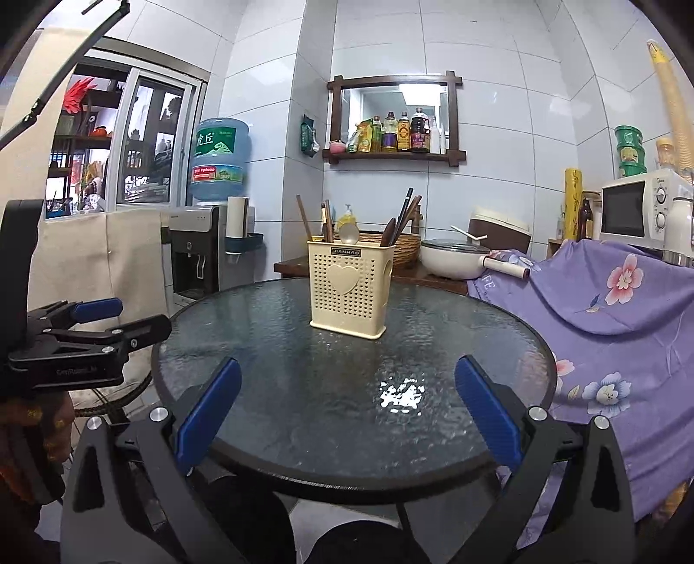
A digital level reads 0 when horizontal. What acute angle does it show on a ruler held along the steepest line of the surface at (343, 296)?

86 deg

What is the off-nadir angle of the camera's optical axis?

77 deg

